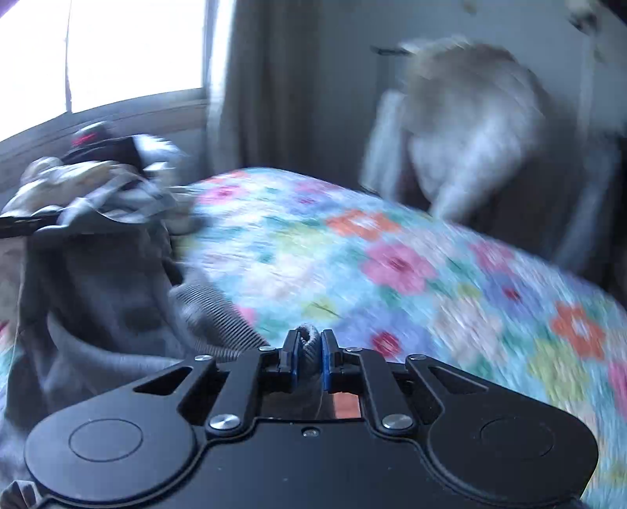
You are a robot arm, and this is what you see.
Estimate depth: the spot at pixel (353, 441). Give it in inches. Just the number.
2.1

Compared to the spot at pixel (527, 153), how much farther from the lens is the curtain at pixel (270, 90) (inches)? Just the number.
20.0

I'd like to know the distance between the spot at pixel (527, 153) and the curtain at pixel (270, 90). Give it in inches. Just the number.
42.2

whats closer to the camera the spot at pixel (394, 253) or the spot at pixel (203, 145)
spot at pixel (394, 253)

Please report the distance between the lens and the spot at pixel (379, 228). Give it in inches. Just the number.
25.4

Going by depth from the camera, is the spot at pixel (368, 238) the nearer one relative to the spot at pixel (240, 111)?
Yes

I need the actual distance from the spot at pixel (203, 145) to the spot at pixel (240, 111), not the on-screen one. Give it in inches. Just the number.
10.3

